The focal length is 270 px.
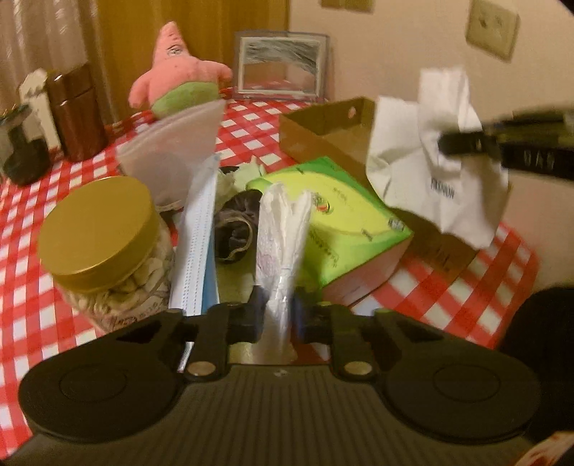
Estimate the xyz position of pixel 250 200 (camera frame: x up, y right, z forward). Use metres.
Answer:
(0.021, -0.025, 0.218)

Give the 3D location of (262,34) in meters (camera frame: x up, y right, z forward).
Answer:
(0.451, -0.041, 0.507)

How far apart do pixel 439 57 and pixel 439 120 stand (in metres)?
0.31

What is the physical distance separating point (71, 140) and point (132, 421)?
576mm

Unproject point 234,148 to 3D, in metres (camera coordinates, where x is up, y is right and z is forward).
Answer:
(0.135, -0.078, 0.443)

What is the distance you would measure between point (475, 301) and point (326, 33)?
641 mm

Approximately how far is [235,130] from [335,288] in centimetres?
39.9

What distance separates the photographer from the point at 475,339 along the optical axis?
21.1 cm

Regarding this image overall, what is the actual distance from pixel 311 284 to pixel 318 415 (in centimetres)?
13.6

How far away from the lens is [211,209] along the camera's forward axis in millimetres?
195

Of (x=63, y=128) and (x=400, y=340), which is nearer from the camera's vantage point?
(x=400, y=340)

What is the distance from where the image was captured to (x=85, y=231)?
0.14 meters

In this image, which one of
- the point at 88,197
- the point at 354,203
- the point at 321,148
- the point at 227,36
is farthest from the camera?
the point at 227,36

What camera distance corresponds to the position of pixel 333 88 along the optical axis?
0.60m

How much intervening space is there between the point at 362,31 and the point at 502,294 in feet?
1.81

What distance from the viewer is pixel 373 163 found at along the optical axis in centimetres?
21.6

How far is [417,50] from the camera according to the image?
1.181 feet

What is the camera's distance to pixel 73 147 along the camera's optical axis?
1.342ft

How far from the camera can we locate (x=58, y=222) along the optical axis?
0.453 ft

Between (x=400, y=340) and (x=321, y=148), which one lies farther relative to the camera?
(x=321, y=148)

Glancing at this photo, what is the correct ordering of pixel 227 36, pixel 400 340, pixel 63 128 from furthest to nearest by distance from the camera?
pixel 227 36 > pixel 63 128 > pixel 400 340

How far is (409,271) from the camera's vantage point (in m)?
0.28
